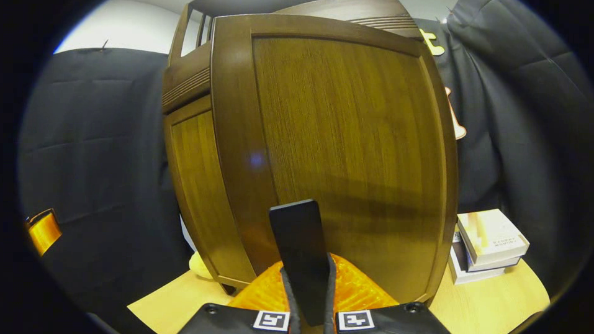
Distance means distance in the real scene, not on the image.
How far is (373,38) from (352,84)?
0.229 feet

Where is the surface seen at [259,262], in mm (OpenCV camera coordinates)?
(-33, 88, 146)

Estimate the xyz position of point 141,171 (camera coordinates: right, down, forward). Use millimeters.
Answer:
(-813, 20, 811)

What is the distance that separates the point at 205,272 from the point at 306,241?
638 millimetres

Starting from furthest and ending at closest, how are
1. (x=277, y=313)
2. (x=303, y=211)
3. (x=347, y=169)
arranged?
(x=347, y=169) → (x=303, y=211) → (x=277, y=313)

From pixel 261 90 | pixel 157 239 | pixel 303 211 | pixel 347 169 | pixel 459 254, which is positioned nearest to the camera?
pixel 303 211

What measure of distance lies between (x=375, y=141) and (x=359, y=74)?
0.069m

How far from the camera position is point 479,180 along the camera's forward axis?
68.7 centimetres

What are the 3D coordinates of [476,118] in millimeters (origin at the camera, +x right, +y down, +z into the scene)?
(885, -289, 667)

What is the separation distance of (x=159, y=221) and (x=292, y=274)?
1.068 metres

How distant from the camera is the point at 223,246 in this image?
14.93 inches

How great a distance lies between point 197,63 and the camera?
1.088 feet

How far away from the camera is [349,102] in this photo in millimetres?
151

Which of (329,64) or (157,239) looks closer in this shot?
(329,64)

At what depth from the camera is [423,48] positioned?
16.2cm

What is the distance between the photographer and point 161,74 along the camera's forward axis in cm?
91.7

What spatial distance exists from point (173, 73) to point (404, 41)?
470 mm

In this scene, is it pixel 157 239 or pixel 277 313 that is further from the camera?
pixel 157 239

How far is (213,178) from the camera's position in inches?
13.90

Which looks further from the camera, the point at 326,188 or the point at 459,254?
the point at 459,254

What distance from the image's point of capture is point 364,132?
0.519 feet

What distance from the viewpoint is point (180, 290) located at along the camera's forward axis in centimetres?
49.4

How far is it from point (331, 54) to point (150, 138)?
110.8 cm
